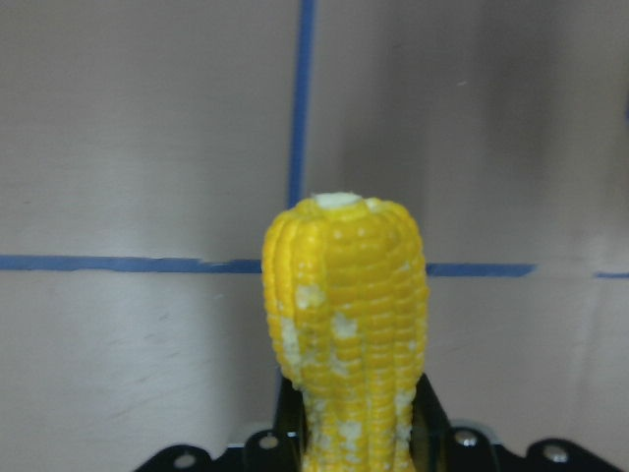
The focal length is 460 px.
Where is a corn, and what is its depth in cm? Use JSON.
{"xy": [344, 272], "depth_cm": 11.5}
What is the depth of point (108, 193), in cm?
29.4
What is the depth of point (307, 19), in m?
0.287
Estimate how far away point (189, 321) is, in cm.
31.6
